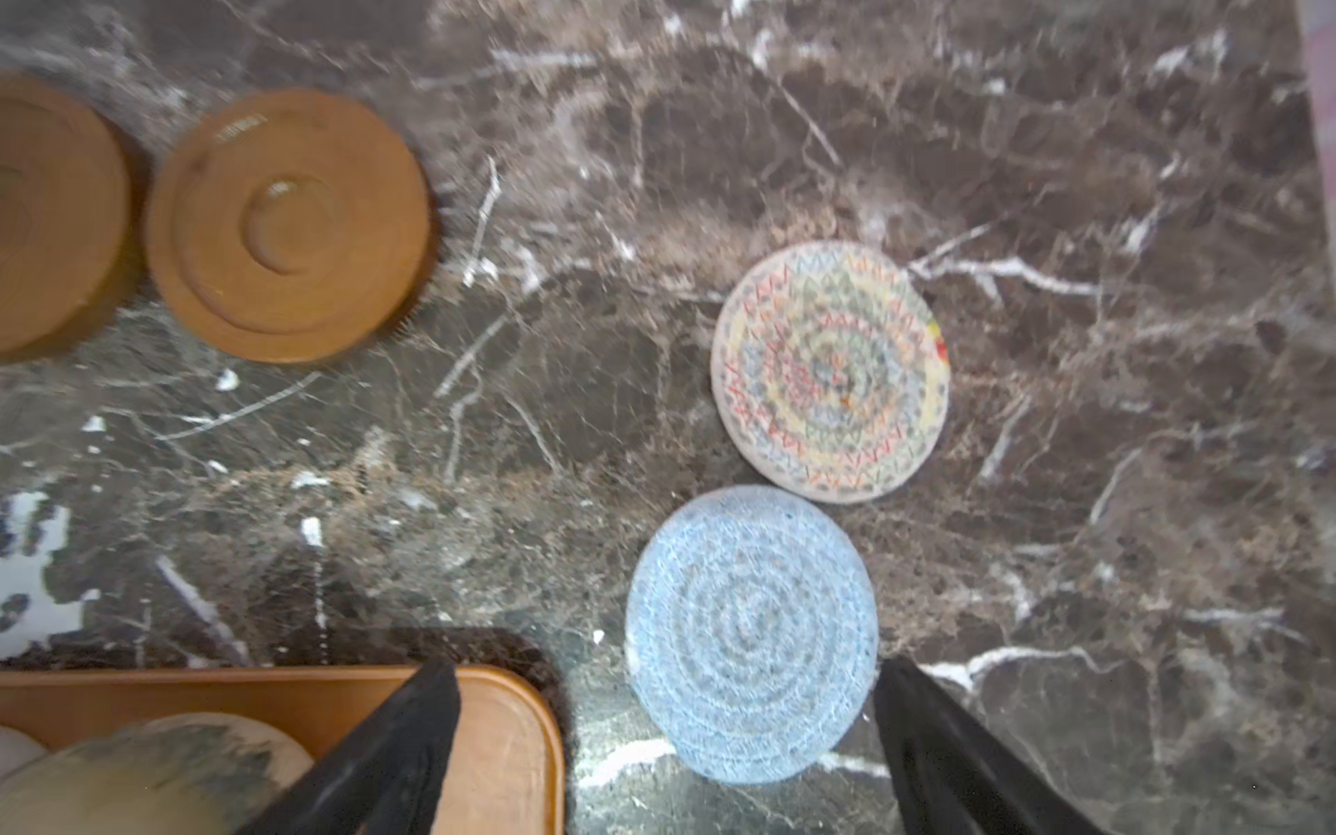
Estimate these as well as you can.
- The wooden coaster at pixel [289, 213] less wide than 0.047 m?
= no
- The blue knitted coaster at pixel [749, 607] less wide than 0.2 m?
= yes
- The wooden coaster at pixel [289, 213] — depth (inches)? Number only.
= 7.7
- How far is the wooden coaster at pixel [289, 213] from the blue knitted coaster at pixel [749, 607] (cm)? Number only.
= 24.3
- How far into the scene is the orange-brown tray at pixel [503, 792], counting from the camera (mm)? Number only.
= 180
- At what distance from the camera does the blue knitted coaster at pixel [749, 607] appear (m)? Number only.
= 0.192
